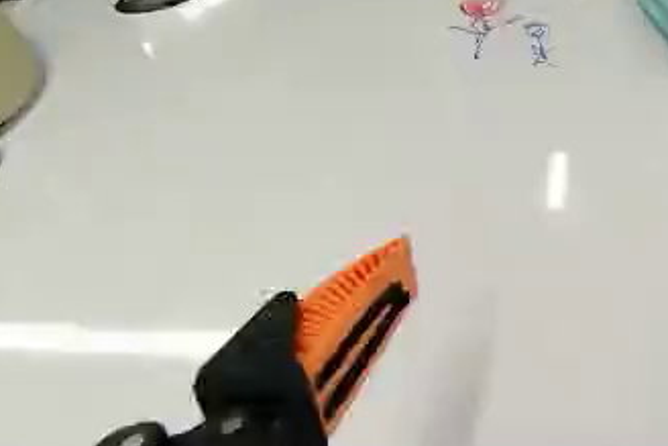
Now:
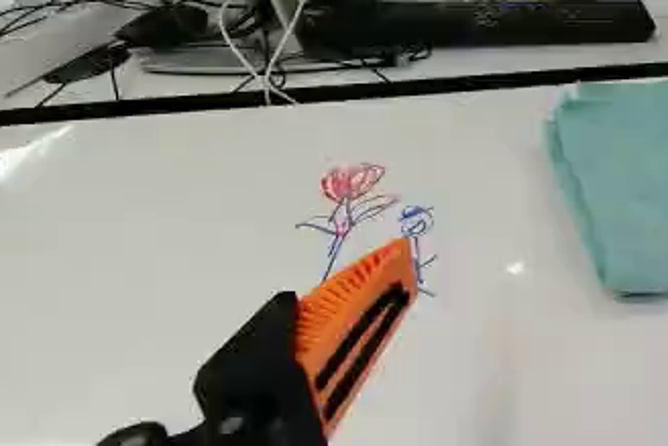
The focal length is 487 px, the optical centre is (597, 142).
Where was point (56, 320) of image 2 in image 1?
[288, 66]
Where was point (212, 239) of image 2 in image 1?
[388, 32]
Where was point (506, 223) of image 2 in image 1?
[606, 33]
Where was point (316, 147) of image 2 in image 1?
out of view
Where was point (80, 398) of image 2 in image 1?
[321, 101]
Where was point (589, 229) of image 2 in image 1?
out of view
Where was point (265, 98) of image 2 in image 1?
out of view
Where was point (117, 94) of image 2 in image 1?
out of view
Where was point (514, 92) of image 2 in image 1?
out of view
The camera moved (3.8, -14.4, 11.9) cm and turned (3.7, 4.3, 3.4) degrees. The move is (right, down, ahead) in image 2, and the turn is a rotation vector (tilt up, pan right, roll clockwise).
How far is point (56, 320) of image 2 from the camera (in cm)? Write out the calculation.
Match in image 1: (288, 66)
Lens distortion: too large to triangulate
Depth by eye ≈ 31.5 cm
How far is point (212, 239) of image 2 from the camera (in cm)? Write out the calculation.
Match in image 1: (388, 32)
Lens distortion: small
Without the rotation = (388, 32) rotated by (-3.7, -4.3, -3.4) degrees = (341, 75)
Disparity in y = 75 − 239 = -164 px
Pixels from centre = 75 − 142 = -67 px
Depth = (focal length × move down − pixels from centre × move ahead) / disparity = (487 × (-14.4) − (-67) × 11.9) / (-164) = (-7012.8 − (-797.3)) / (-164) = -6215.5 / (-164) = 37.9 cm
